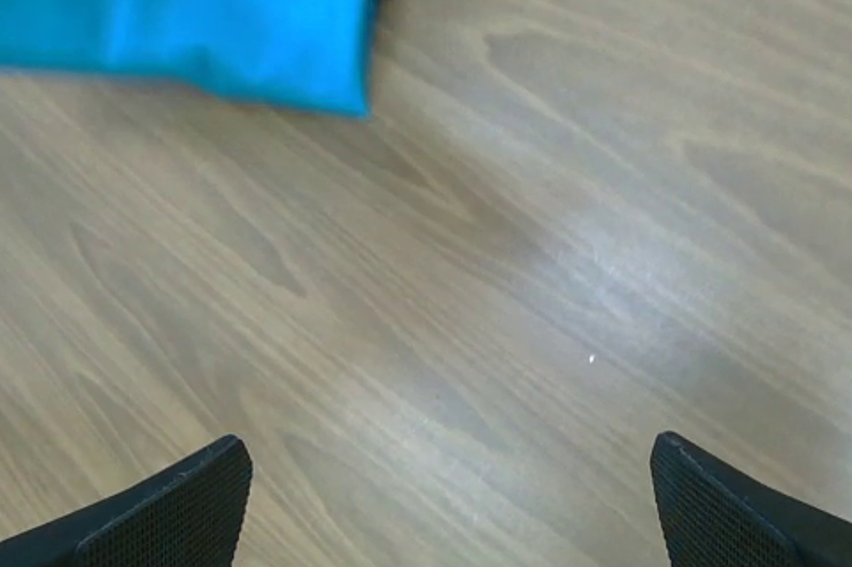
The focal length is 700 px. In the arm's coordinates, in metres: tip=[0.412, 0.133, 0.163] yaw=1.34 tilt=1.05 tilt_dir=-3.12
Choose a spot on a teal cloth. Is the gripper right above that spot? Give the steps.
Teal cloth: pixel (240, 13)
Where the gripper would land: (608, 444)
Gap right in the picture ≈ -0.153 m
Gap up in the picture ≈ 0.202 m
Picture right, in the arm's axes = (cos(yaw), sin(yaw)) = (cos(1.34), sin(1.34)) = (0.229, 0.973)
Picture up, in the arm's axes = (-sin(yaw), cos(yaw)) = (-0.973, 0.229)
Move = gap right * picture right + gap up * picture up = -0.153 * (0.229, 0.973) + 0.202 * (-0.973, 0.229) = (-0.232, -0.103) m
Target = tip + move = (0.412, 0.133) + (-0.232, -0.103) = (0.180, 0.030) m
Distance to move = sqrt((-0.232)^2 + (-0.103)^2) = 0.254 m
Lined up (within 0.02 m)? 0.254 >= 0.02, so no
